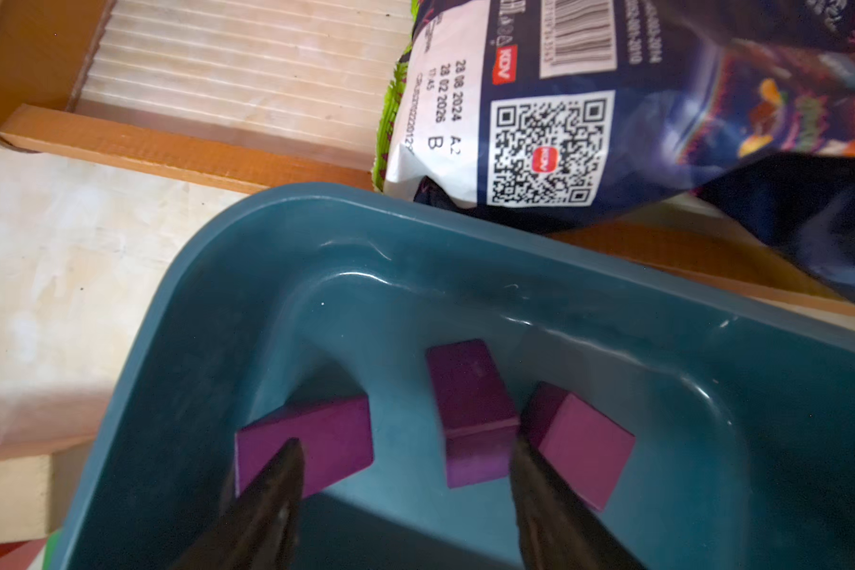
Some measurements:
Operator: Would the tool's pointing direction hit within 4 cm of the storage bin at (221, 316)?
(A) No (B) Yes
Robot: A
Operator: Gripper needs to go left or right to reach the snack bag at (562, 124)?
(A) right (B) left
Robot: A
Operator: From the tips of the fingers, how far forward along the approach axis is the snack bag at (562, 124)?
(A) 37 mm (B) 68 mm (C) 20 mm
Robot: A
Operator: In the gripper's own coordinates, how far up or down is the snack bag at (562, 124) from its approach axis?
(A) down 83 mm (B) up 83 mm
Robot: B
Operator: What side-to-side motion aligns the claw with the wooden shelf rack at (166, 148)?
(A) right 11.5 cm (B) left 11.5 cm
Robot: B
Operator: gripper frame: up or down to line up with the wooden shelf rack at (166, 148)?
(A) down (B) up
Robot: B
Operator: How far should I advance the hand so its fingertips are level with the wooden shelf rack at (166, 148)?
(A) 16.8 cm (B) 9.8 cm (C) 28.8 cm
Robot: B
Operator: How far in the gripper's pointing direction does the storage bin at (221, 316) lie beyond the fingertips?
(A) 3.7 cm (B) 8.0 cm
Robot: A
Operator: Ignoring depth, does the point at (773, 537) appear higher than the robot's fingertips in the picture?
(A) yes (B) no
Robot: B
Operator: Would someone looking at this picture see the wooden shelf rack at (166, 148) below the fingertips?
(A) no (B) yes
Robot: A
